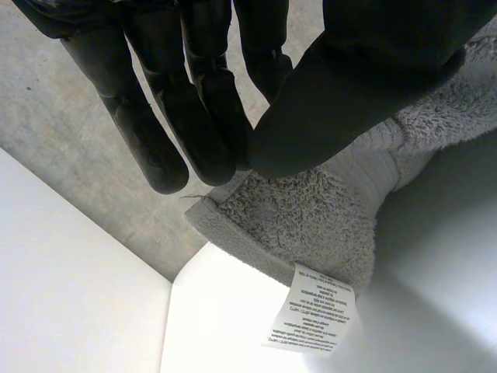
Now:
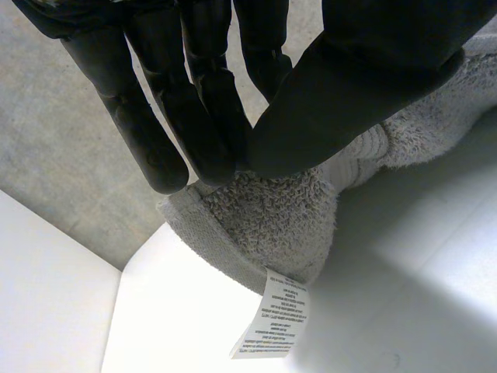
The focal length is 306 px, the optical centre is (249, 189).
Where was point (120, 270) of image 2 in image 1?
[171, 282]
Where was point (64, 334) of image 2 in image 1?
[123, 343]
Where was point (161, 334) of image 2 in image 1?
[221, 351]
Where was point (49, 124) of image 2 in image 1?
[111, 140]
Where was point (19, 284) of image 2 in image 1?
[84, 291]
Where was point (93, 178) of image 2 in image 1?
[148, 191]
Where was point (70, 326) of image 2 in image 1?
[128, 335]
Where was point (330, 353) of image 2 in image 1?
out of view
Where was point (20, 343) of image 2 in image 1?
[87, 348]
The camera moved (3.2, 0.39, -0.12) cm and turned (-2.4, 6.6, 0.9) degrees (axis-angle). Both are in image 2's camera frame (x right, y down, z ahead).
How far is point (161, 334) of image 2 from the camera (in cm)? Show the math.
Same point in image 1: (221, 351)
Lens distortion: small
Without the rotation = (221, 351) rotated by (2.4, -6.6, -0.9) degrees = (188, 338)
Disparity in x = 188 - 161 = 27 px
Pixels from centre = 188 - 249 = -61 px
Depth = (focal length · move right - pixels from centre · move ahead) / disparity = (306 · 3.2 - (-61) · (-0.12)) / 27 = (979.2 - 7.32) / 27 = 971.88 / 27 = 36.0 cm
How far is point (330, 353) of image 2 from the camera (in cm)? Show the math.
Same point in image 1: out of view, so can't triangulate
Depth by eye ≈ 17.2 cm
